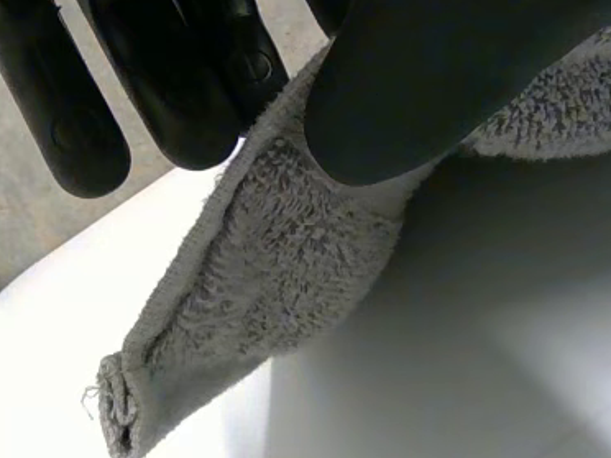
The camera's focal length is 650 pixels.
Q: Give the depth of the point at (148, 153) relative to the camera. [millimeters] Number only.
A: 648
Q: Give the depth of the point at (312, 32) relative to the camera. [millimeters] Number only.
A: 648
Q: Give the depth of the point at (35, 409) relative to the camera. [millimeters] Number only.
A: 368
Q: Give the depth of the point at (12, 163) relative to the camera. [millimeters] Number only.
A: 619
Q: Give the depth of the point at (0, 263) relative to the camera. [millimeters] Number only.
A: 647
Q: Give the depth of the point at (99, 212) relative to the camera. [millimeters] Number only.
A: 654
